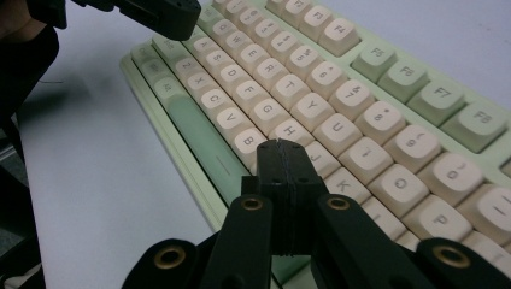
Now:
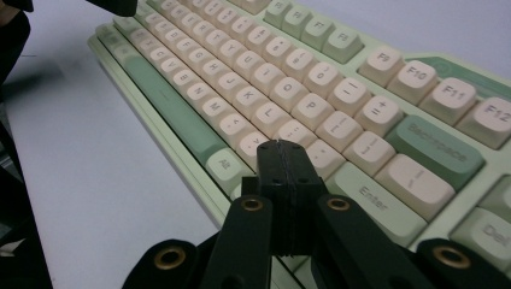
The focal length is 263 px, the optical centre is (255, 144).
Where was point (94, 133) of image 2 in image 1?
[124, 183]
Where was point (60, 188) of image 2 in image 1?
[82, 257]
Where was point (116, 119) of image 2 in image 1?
[151, 168]
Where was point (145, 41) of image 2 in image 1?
[193, 75]
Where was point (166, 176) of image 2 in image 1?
hidden
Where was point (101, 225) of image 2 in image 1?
out of view
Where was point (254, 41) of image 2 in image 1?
[344, 98]
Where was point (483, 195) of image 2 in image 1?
out of view
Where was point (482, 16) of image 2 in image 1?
out of view
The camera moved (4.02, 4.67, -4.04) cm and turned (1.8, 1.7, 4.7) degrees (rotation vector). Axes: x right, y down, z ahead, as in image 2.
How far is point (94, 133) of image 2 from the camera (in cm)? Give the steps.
Match in image 1: (124, 183)
Lens distortion: small
Without the rotation = (124, 183) rotated by (-1.8, -1.7, -4.7) degrees = (117, 203)
Shift in y = 203 - 133 = 70 px
Pixels from centre = 203 - 144 = 59 px
Depth = (focal length × move down - pixels from centre × move ahead) / shift = (263 × 4.67 - 59 × (-4.04)) / 70 = (1228.21 - (-238.36)) / 70 = 1466.57 / 70 = 21.0 cm
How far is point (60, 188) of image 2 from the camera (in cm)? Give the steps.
Match in image 1: (82, 257)
Lens distortion: small
Without the rotation = (82, 257) rotated by (-1.8, -1.7, -4.7) degrees = (78, 284)
Shift in y = 284 - 188 = 96 px
Pixels from centre = 284 - 144 = 140 px
Depth = (focal length × move down - pixels from centre × move ahead) / shift = (263 × 4.67 - 140 × (-4.04)) / 96 = (1228.21 - (-565.6)) / 96 = 1793.81 / 96 = 18.7 cm
